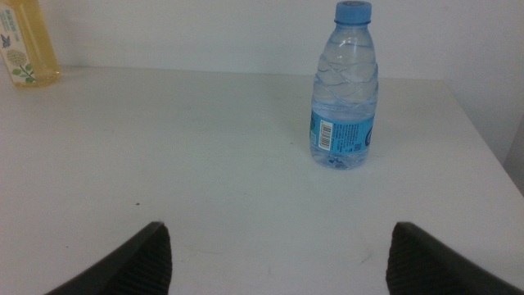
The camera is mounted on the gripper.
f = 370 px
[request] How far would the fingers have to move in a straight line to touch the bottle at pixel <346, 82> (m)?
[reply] It's 0.243 meters.
